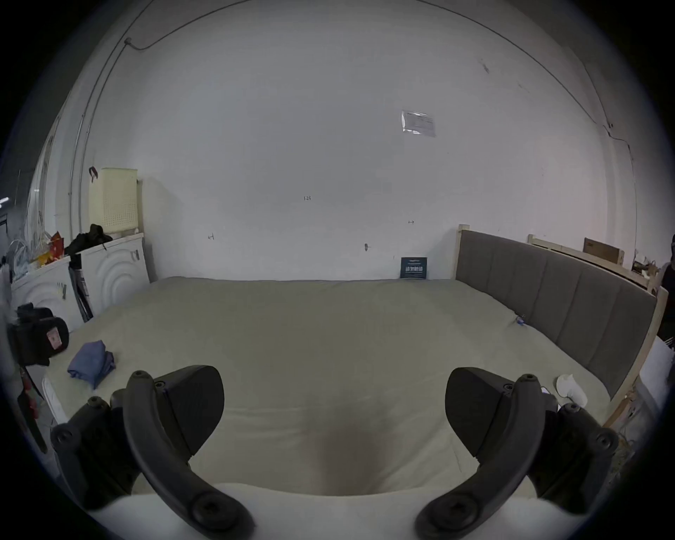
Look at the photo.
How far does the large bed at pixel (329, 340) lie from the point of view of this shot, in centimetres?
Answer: Roughly 58.6 centimetres.
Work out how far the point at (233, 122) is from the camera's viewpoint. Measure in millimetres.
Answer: Roughly 923 millimetres.
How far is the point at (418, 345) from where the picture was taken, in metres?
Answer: Roughly 0.540 metres.
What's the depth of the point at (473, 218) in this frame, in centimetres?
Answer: Roughly 112.6 centimetres.
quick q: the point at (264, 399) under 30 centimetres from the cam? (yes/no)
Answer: No.
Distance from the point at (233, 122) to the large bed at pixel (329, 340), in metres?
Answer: Roughly 1.360 metres.
